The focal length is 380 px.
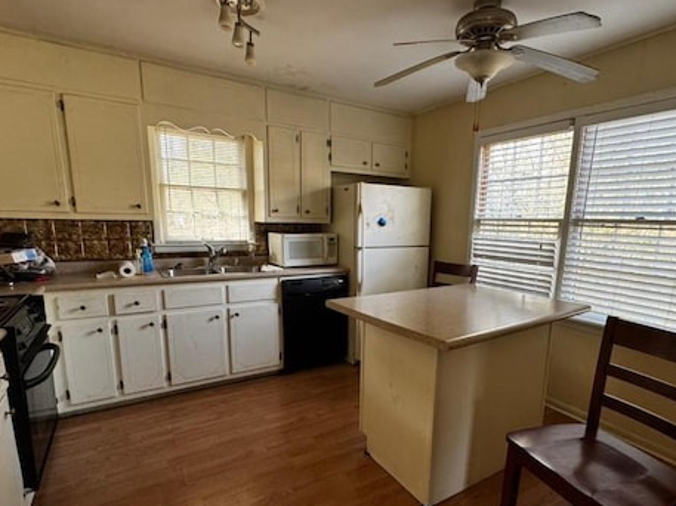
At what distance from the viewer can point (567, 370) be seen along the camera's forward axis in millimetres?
2581

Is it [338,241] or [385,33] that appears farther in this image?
[338,241]

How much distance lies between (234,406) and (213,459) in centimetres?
64

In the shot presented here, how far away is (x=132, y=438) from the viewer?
241 centimetres

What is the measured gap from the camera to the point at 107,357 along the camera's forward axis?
276 cm

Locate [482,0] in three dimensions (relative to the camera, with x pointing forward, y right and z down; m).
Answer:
(2.01, 0.74, -1.26)

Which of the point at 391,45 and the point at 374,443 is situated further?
the point at 391,45

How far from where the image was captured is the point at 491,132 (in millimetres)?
3244

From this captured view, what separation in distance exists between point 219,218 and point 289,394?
1.68m

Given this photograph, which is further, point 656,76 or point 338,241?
point 338,241

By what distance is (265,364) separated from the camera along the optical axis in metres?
3.27

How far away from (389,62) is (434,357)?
88.5 inches

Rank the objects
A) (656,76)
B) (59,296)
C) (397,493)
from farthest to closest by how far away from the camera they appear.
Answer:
(59,296)
(656,76)
(397,493)

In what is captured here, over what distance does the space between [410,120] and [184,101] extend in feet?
7.19

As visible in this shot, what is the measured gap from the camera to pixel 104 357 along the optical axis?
9.01ft

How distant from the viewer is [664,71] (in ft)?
7.07

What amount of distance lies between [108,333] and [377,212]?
226 cm

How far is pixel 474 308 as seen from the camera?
1.94m

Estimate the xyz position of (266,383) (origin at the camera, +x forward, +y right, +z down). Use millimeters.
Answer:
(3176, -576, 1105)

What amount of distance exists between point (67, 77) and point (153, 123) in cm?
54

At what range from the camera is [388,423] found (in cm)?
195

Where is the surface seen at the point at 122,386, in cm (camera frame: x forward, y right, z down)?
(280, -151, 97)

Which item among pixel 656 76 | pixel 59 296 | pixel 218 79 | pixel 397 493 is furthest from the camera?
pixel 218 79
